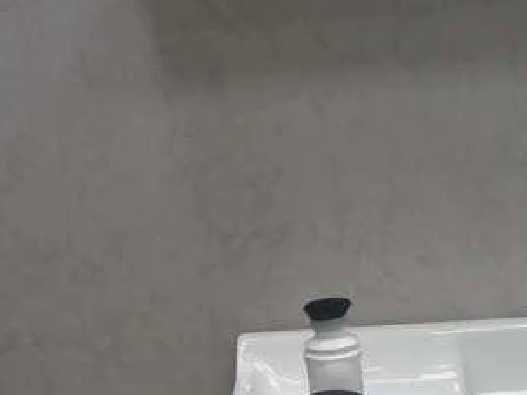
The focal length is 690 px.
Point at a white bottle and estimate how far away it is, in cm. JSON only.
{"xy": [331, 354], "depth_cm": 45.6}
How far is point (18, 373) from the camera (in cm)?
69.9
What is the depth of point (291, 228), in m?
0.66
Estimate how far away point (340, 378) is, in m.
0.46
